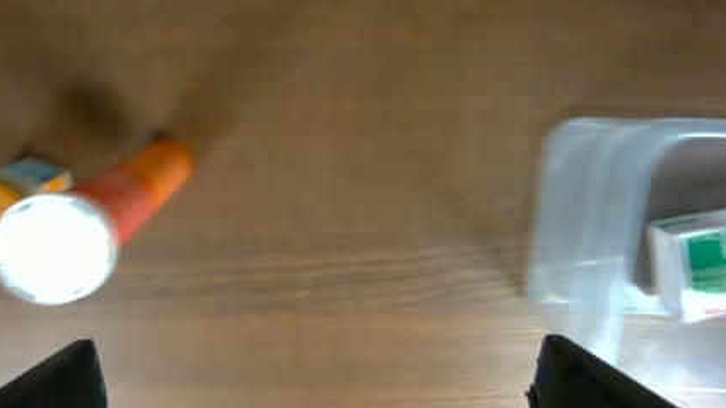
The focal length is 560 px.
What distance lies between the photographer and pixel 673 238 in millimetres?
296

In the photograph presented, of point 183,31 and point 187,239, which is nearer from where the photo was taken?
point 183,31

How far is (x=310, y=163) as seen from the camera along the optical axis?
0.985 feet

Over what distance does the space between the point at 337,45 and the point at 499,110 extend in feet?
0.307

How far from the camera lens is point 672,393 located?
352 mm

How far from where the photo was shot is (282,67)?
28.6 centimetres

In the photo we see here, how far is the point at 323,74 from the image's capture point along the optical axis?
0.289m

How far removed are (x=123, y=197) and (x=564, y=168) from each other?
0.747 feet

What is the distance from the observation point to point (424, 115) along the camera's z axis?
29.9 centimetres

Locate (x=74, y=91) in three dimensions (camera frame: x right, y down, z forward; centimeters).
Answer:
(-15.3, -6.0, 28.0)

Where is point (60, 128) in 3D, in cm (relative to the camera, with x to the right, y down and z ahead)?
(-16.2, -4.0, 28.4)

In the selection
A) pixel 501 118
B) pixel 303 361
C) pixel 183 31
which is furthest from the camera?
pixel 303 361

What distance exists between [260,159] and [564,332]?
0.668 feet

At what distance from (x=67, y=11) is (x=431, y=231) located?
0.227m

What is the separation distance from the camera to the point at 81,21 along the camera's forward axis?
0.893 feet

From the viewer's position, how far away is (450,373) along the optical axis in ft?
1.109

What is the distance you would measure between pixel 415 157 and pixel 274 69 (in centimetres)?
9.0

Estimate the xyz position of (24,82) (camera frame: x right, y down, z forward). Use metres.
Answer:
(-0.179, -0.064, 0.277)

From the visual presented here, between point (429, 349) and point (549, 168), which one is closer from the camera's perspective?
point (549, 168)

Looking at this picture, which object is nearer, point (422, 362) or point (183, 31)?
point (183, 31)

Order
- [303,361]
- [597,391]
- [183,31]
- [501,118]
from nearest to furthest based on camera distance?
[597,391], [183,31], [501,118], [303,361]

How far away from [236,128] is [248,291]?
93 millimetres

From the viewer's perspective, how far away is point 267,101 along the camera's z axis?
0.290 meters
